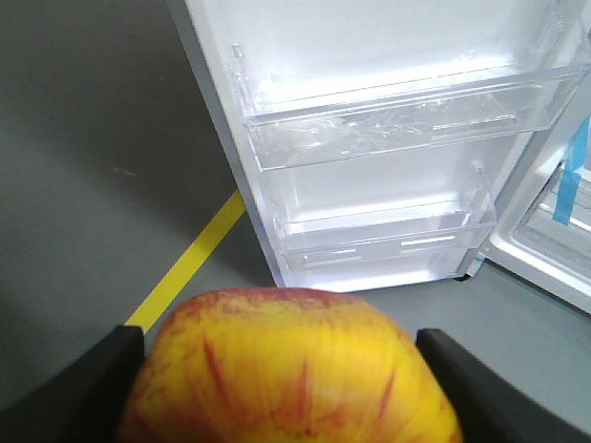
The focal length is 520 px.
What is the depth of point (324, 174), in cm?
66.0
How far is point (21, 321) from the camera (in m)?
1.251
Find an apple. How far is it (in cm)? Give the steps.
Pixel: (279, 396)
Edge pixels: (130, 395), (444, 395)
Size in pixels = 444 − 130 = 314 px
True size ≈ 5.2 cm
Depth = focal length × true size ÷ size in pixels = 520 × 5.2 ÷ 314 = 8.6 cm
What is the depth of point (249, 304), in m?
0.100
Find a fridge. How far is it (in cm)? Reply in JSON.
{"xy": [410, 141], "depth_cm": 48.1}
